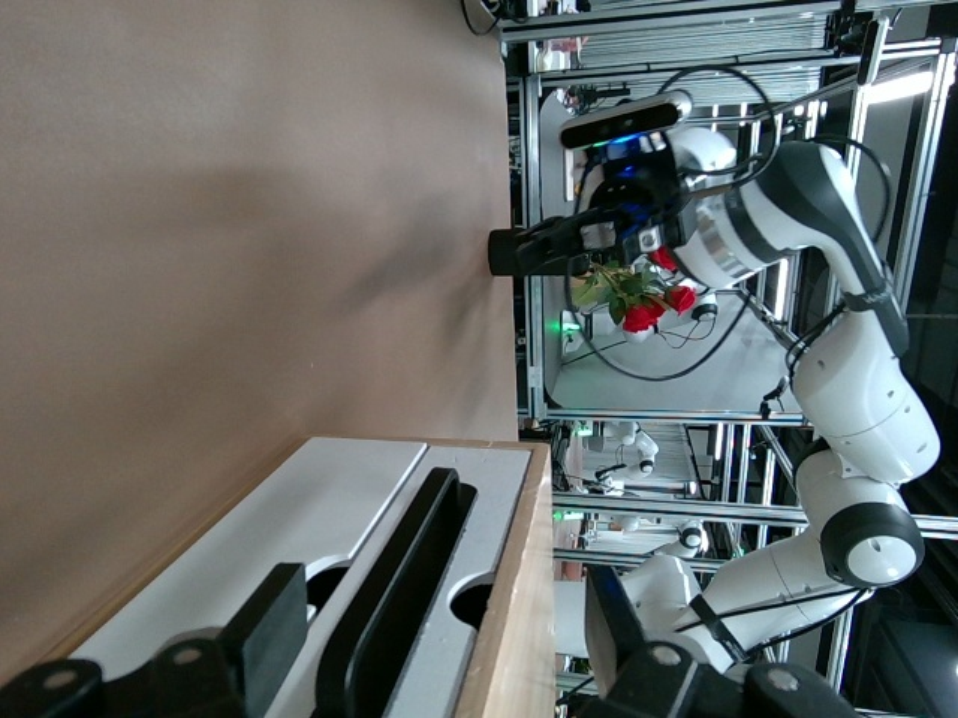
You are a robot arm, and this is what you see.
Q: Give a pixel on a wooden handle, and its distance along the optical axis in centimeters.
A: Wooden handle not visible.
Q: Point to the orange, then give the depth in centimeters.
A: Not in this picture.
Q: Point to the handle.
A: (395, 576)
